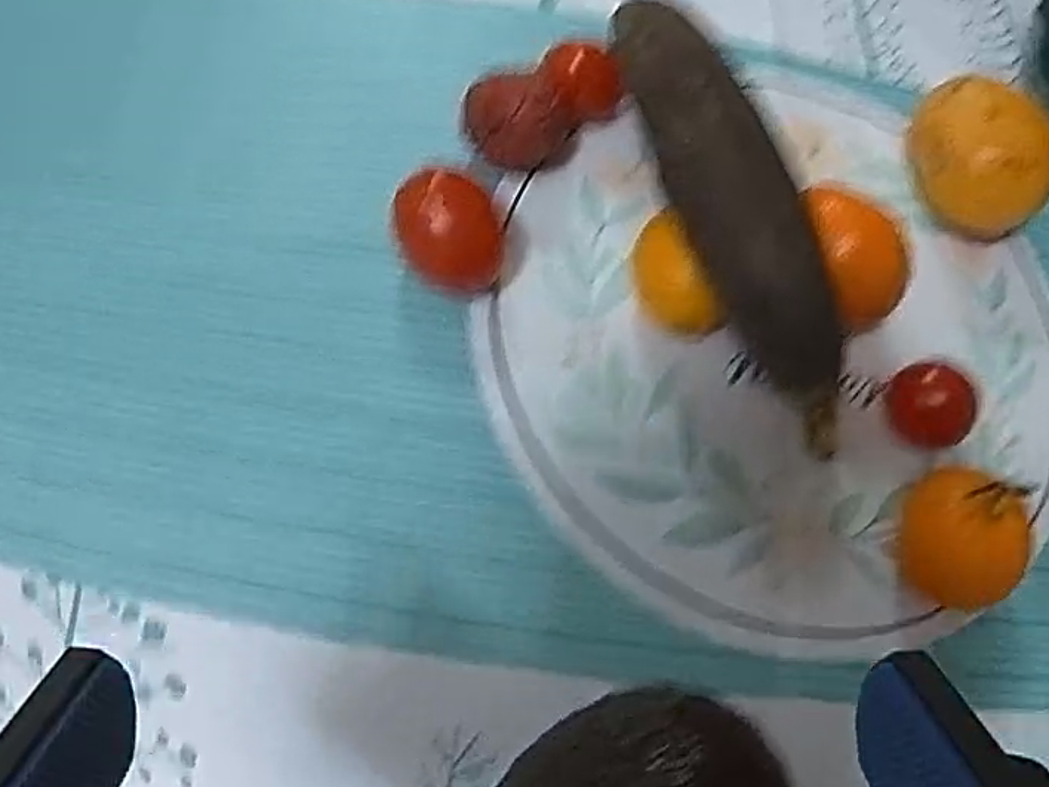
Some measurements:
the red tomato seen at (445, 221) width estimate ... 2.9 cm
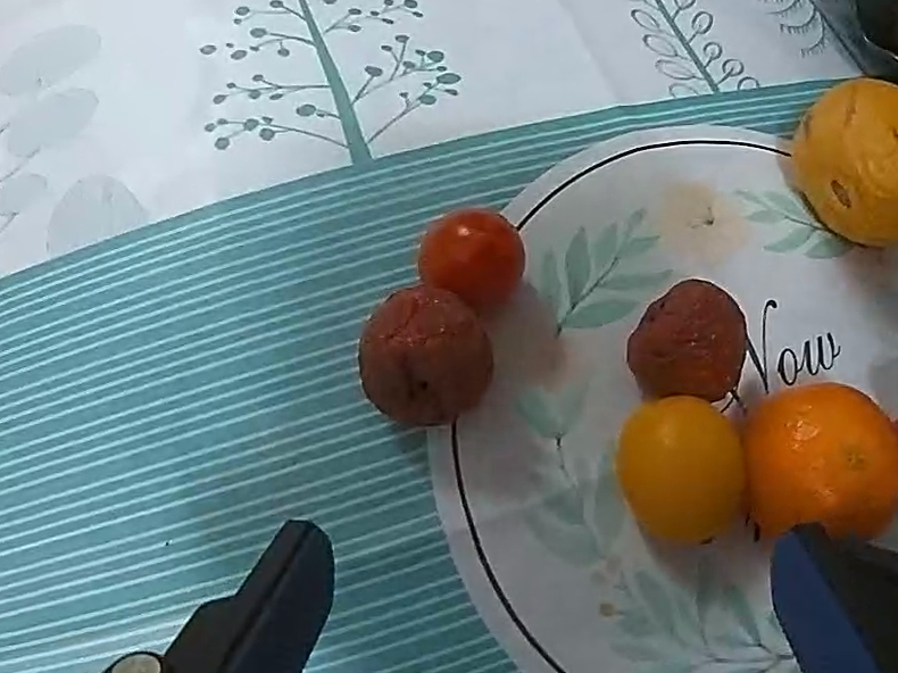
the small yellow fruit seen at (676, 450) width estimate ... 3.1 cm
